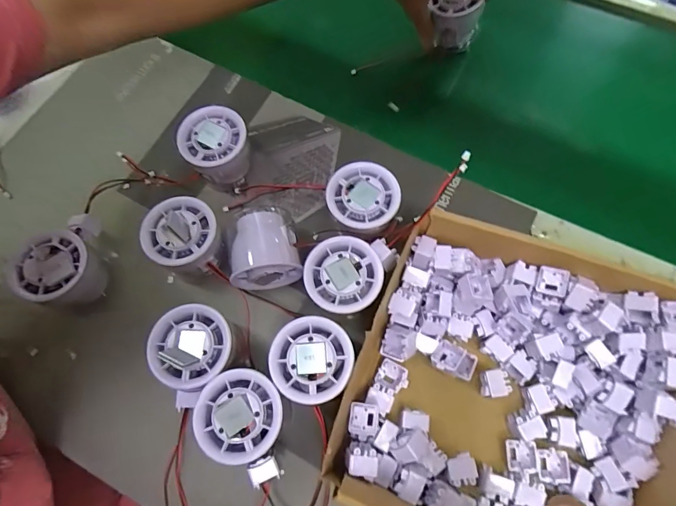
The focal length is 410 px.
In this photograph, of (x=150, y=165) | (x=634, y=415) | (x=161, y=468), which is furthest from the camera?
(x=150, y=165)

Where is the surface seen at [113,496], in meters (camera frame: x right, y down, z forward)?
(-0.217, 0.236, 0.397)

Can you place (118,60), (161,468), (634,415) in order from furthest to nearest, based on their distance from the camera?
(118,60) → (161,468) → (634,415)

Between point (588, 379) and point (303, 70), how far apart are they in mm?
456

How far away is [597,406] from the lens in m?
0.294

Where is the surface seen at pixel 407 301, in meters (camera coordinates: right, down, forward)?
(0.052, 0.036, 0.305)

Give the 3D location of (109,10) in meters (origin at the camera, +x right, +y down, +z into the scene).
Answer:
(-0.155, -0.165, 0.279)

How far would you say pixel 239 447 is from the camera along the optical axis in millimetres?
273

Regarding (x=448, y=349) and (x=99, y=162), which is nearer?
(x=448, y=349)

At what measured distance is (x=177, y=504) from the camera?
306 millimetres

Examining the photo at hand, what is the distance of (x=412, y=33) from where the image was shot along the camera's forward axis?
484mm

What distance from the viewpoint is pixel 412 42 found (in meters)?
0.485

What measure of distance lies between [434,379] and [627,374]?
13.3 cm

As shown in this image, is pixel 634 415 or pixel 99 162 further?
pixel 99 162

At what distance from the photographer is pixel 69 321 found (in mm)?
353

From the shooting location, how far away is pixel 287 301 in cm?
35.8

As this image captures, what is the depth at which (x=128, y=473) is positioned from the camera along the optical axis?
1.036 feet

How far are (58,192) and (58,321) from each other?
17.2 cm

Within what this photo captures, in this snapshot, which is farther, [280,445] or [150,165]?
[150,165]

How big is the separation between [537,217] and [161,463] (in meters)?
0.380

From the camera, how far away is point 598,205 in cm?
45.7

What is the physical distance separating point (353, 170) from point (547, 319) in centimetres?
19.3

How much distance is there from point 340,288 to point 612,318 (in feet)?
0.617
